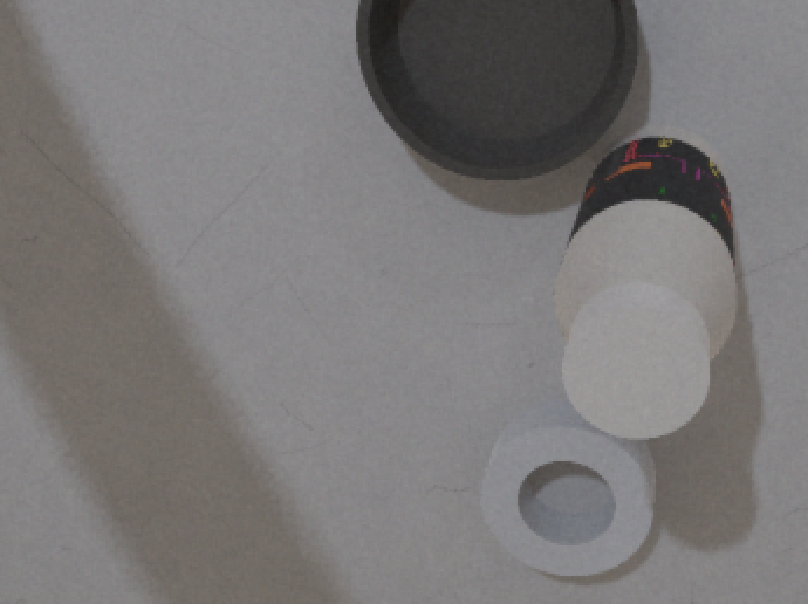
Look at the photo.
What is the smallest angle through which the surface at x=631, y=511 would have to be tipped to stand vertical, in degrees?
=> 90
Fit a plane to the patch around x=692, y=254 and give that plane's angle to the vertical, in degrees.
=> 18
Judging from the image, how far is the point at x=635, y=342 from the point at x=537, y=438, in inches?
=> 5.5
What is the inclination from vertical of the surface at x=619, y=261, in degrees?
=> 18
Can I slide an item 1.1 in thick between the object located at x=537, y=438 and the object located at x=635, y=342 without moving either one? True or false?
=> true
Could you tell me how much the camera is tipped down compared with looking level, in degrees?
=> 64
